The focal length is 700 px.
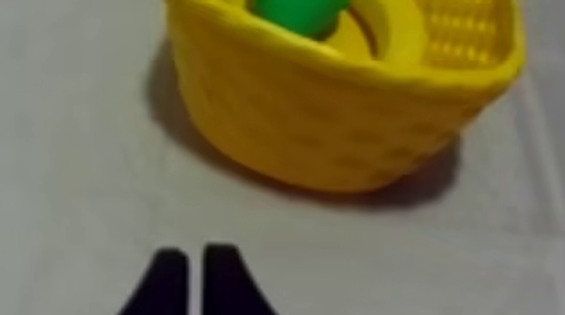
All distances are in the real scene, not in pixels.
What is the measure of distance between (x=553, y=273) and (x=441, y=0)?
0.182 m

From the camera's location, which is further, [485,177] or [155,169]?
[485,177]

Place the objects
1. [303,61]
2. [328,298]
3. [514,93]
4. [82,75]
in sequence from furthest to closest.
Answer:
[514,93] > [82,75] > [328,298] > [303,61]

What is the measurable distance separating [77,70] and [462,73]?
211 millimetres

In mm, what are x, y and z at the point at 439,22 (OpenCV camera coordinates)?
(98, -83, 418)

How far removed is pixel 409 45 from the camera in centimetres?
40.5

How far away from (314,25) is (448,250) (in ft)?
0.489

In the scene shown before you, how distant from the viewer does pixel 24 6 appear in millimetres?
400

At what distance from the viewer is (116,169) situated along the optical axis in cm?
33.9

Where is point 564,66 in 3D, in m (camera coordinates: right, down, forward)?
(0.209, -0.064, 0.479)

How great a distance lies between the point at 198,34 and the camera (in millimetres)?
293

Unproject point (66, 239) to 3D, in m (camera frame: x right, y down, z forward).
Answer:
(-0.099, 0.039, 0.308)

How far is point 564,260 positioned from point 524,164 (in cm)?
6.8

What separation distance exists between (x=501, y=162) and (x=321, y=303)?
0.154m

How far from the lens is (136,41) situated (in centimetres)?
40.0

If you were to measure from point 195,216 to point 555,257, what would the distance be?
19.8cm

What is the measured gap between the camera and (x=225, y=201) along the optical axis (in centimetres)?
34.2

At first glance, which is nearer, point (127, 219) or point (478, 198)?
point (127, 219)

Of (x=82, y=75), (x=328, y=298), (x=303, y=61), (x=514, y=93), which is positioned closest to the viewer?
(x=303, y=61)

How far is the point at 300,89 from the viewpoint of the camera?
0.291 metres

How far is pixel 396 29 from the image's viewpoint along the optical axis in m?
0.412

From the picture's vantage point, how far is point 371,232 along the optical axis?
34.9cm

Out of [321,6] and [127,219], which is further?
[321,6]
